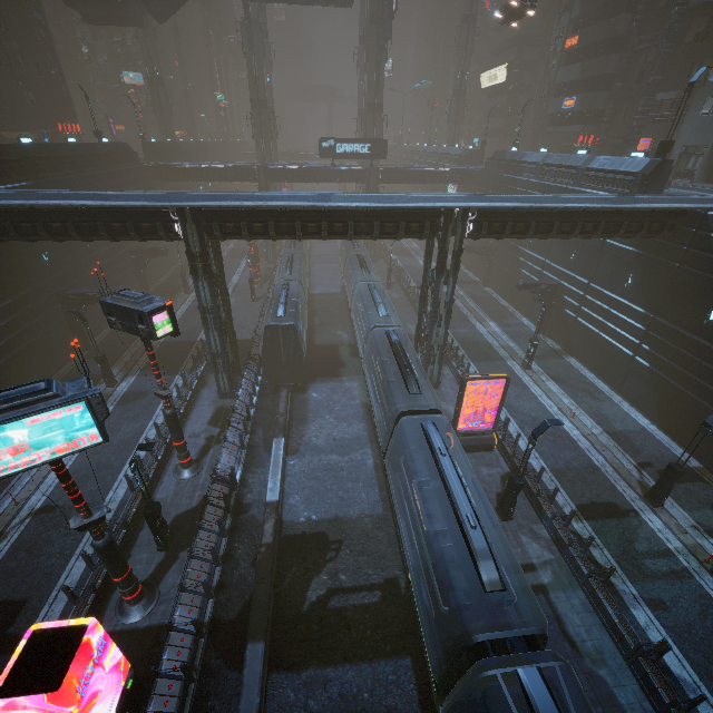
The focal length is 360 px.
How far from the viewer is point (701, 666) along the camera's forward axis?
38.9 ft

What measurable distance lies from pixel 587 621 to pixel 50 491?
2369cm

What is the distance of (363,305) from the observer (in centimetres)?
2720

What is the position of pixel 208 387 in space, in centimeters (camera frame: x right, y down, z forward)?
(-1018, 211, 2459)

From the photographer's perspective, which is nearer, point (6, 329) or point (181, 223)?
point (181, 223)

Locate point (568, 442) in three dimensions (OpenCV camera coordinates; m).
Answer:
(12.30, 5.00, 20.66)

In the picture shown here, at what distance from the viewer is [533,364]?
27.9m

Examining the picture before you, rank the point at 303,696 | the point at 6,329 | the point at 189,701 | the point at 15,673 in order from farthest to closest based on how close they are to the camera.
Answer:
the point at 6,329 → the point at 303,696 → the point at 189,701 → the point at 15,673

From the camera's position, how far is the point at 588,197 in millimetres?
21156

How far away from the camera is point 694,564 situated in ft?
48.5

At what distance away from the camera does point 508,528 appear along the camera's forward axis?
1598 cm

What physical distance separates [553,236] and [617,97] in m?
29.7

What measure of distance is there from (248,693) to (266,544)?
4.92 metres

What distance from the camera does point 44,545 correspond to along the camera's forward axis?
14922 millimetres

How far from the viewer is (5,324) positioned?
21.5 metres

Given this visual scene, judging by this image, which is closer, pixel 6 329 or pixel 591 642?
pixel 591 642

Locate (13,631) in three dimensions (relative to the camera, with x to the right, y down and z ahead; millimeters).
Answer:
(-11854, 9503, 12336)

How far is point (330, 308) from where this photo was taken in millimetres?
39281

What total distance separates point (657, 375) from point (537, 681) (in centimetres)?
2105

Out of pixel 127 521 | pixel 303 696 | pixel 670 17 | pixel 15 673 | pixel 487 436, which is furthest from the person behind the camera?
pixel 670 17

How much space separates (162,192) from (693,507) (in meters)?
31.6

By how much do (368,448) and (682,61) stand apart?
45759 millimetres

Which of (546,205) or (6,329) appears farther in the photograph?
(6,329)
